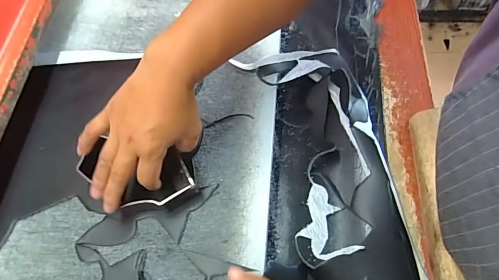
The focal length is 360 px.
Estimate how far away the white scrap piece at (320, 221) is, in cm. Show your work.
Endpoints: (312, 182), (354, 252)
True size ≈ 9.8 cm
Size in pixels = sqrt((354 - 312)^2 + (252 - 182)^2) = 82 px
Distance = focal length * true size / size in pixels = 360 * 9.8 / 82 = 43.0 cm
